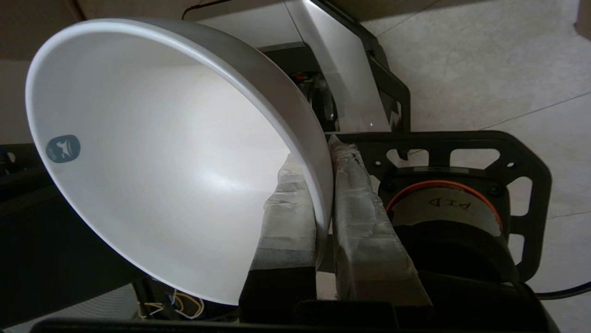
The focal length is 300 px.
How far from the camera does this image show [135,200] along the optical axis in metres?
0.190

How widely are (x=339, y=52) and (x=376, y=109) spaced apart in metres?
0.132

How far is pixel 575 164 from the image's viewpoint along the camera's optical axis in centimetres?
73.4

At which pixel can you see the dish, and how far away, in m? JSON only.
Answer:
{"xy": [161, 157], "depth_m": 0.191}

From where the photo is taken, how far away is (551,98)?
673 mm

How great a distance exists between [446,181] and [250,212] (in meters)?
0.150

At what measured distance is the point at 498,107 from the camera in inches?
28.39

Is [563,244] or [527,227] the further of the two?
[563,244]

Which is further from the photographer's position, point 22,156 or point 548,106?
point 548,106

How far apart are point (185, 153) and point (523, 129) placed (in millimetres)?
837

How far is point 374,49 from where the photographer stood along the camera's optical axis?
1.831 feet

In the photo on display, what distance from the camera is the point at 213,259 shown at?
0.634ft

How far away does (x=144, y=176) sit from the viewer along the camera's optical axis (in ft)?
0.623

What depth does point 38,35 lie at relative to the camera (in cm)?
87.5

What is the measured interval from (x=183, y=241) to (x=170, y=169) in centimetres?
4.9

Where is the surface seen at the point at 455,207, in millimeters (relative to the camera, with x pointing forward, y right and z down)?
(206, 111, 27)

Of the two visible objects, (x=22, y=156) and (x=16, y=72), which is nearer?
(x=22, y=156)

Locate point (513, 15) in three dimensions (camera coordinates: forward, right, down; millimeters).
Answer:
(612, 453, -320)
